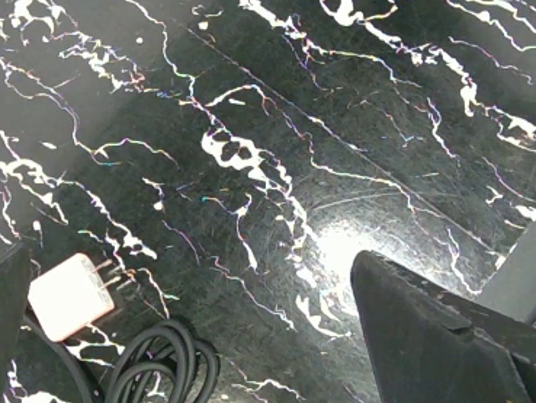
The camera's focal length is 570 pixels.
**Suppose a sheet of paper hides the photo's left half. Would most of the pink-edged white adapter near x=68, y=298 be hidden?**
yes

**If this photo were cropped to just its left half, would most of the pink-edged white adapter survive the crop?**
yes

